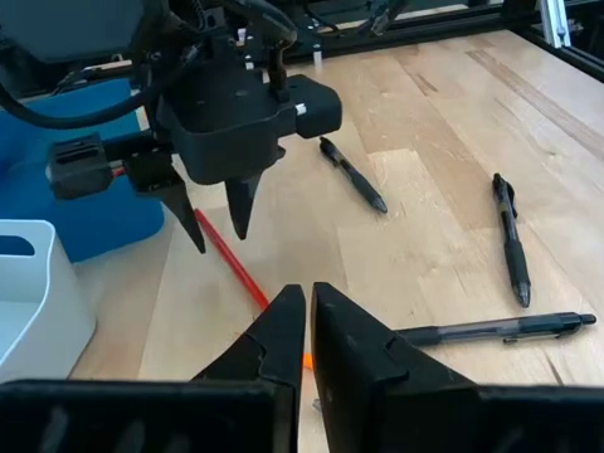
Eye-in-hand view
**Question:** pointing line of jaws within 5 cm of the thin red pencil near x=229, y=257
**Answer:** no

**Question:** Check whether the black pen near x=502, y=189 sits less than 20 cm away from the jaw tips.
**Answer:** no

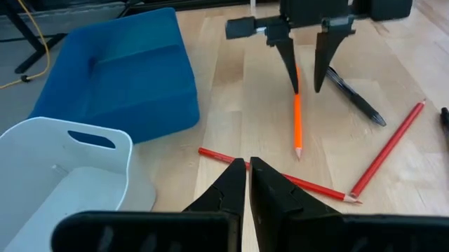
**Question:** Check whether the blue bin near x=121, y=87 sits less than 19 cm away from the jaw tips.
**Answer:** no

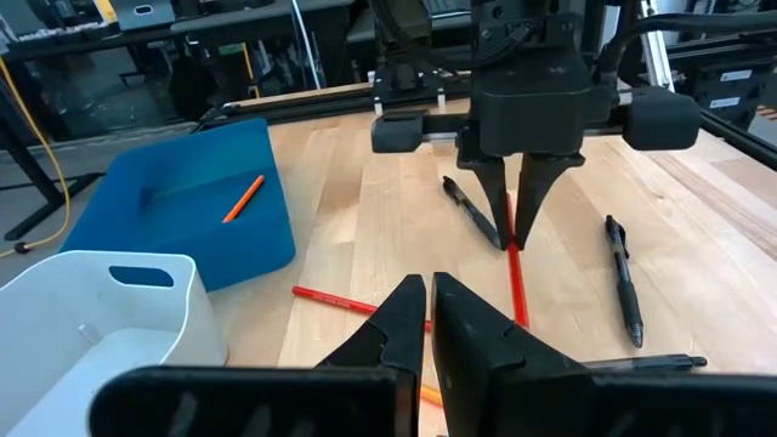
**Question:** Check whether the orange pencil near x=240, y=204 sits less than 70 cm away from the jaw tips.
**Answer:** yes

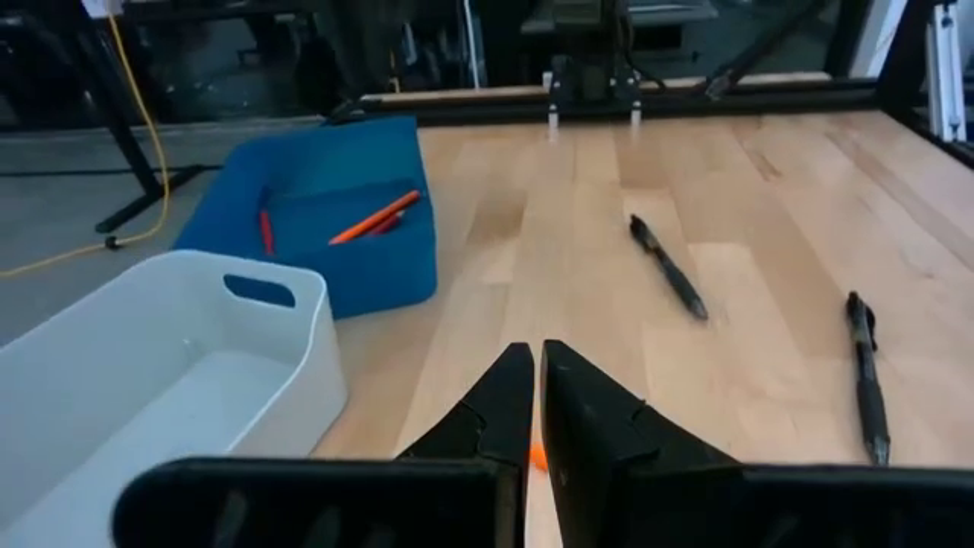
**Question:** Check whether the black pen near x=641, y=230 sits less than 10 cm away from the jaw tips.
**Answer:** no

